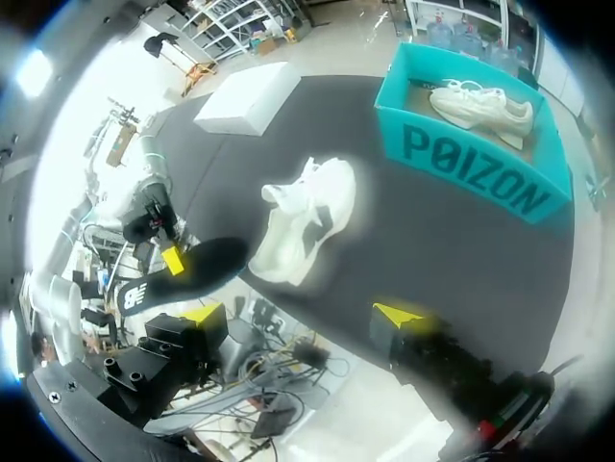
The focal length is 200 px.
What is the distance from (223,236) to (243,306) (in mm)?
999

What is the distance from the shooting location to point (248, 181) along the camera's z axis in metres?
0.568

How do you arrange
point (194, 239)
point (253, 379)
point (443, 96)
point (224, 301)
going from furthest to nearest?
point (194, 239)
point (224, 301)
point (253, 379)
point (443, 96)

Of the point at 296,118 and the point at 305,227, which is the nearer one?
the point at 305,227

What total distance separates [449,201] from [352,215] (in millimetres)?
212

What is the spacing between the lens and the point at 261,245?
39.4cm

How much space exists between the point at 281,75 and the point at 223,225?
0.527m

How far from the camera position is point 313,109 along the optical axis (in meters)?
0.526

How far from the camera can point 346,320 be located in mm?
370

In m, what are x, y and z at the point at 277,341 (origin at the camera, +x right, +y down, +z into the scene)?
(-0.144, 0.642, 1.091)

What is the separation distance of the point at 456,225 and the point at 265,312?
109.8 centimetres

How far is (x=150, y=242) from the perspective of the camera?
5.328 feet

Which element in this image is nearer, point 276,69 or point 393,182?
point 393,182

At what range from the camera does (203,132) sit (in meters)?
0.801

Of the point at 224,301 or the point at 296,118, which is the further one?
the point at 224,301

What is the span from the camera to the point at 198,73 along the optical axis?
3188mm

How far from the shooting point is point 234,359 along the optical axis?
969mm

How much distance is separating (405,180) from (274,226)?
285 mm

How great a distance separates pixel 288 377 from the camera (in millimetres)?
926

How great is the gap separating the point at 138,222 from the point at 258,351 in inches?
42.71

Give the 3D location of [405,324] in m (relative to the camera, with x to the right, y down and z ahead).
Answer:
(0.044, 0.039, 0.072)

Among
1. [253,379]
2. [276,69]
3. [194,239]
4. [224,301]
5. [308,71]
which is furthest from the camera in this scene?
[194,239]

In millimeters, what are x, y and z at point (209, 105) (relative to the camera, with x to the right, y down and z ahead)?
(-375, -526, 652)
